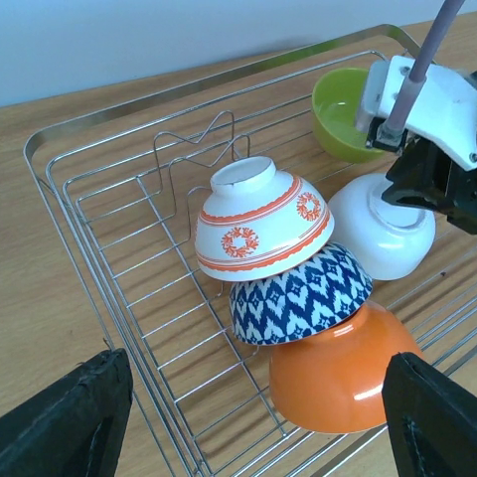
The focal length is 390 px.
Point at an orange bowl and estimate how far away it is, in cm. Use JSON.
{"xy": [329, 373], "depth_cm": 24.8}
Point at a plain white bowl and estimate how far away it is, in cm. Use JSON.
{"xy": [389, 238], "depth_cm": 35.0}
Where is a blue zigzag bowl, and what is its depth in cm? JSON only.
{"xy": [291, 305], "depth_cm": 26.0}
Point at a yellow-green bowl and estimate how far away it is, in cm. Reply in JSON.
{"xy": [338, 89], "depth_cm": 44.5}
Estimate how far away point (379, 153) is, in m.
0.405
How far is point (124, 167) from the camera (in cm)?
42.4
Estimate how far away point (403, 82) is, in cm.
19.9
